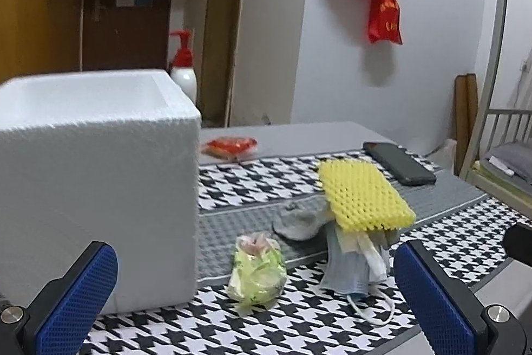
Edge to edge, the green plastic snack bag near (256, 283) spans 1.8 inches.
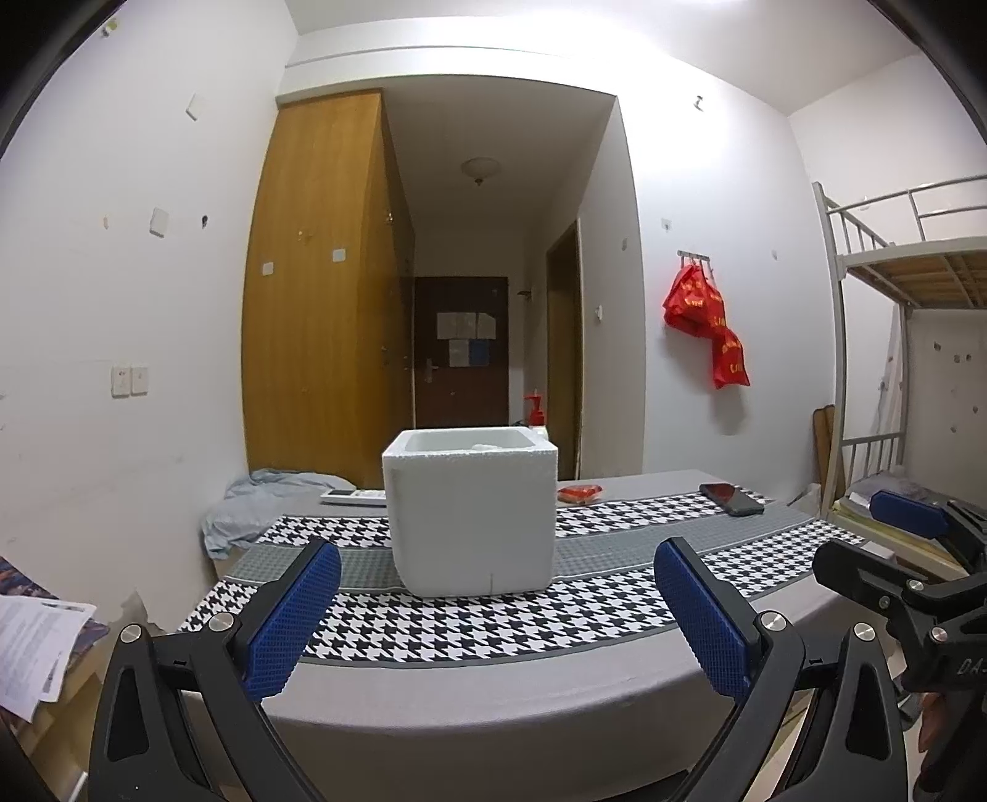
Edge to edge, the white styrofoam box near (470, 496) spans 6.6 inches.
